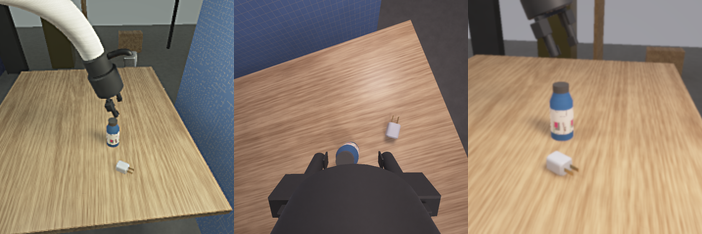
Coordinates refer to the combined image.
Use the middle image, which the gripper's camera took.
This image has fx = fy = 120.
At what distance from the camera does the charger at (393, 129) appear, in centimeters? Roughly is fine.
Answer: About 27 cm
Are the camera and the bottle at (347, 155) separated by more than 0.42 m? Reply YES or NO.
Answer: NO
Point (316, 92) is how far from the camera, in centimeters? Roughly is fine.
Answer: About 32 cm
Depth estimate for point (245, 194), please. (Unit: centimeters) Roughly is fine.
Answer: About 31 cm
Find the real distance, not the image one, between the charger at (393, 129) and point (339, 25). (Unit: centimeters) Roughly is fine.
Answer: About 53 cm
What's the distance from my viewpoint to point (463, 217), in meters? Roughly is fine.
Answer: About 0.26 m
